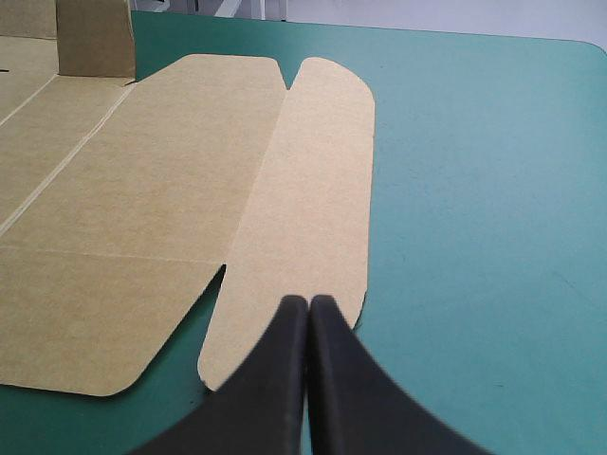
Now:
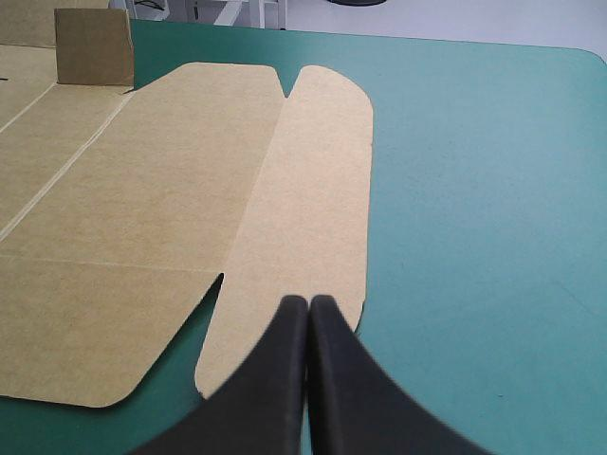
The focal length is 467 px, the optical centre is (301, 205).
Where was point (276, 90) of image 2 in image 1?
[277, 82]
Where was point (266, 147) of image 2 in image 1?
[267, 139]
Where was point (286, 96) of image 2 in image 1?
[288, 88]
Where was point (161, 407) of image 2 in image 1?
[165, 395]
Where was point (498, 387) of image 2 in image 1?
[498, 377]
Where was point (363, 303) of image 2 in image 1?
[365, 294]
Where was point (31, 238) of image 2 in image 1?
[34, 229]
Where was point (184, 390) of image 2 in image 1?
[188, 379]
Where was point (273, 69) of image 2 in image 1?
[274, 61]
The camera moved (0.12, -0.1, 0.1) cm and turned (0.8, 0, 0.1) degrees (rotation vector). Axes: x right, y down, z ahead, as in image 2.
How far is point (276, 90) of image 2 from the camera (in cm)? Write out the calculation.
In image 1: (277, 82)
Lens distortion: small
With the camera's turn undone = (277, 82) rotated by (-0.8, 0, -0.1) degrees = (277, 89)
Shift in x = 277 - 276 = 1 px, too small to triangulate
Estimated depth: about 49.3 cm
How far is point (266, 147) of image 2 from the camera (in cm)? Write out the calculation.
In image 1: (267, 139)
Lens distortion: small
With the camera's turn undone = (267, 139) rotated by (-0.8, 0, -0.1) degrees = (267, 146)
Shift in x = 267 - 266 = 1 px, too small to triangulate
Estimated depth: about 41.1 cm
